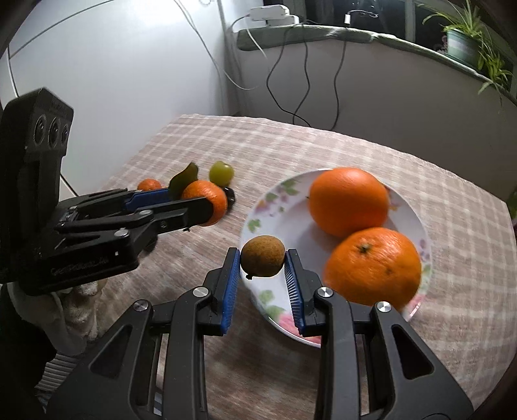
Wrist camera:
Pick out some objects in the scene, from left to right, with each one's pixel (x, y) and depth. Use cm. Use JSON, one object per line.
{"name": "green grape", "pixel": [221, 173], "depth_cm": 24.9}
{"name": "white floral plate", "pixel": [282, 213], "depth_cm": 19.7}
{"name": "large orange fruit", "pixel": [342, 202], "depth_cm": 14.9}
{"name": "large orange fruit", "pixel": [371, 266], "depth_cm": 10.3}

